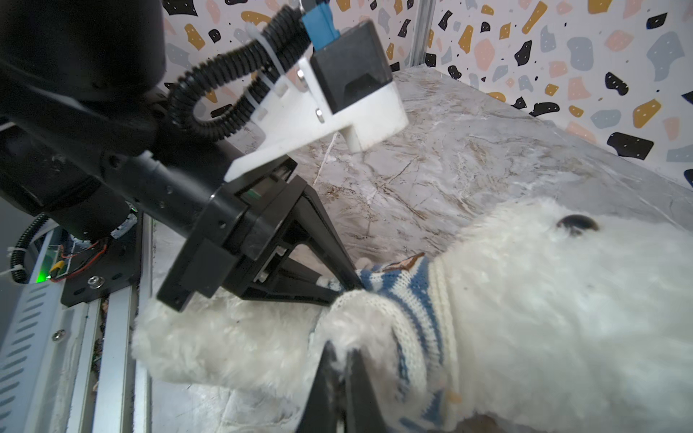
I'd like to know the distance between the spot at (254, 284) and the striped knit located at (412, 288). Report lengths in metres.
about 0.086 m
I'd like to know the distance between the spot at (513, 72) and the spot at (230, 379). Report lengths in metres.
about 0.713 m
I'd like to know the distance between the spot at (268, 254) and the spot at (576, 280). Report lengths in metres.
about 0.142 m
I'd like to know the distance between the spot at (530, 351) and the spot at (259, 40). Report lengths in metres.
about 0.168 m
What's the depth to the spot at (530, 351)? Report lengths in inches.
about 4.1 in
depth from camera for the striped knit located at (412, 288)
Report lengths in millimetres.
about 129 mm
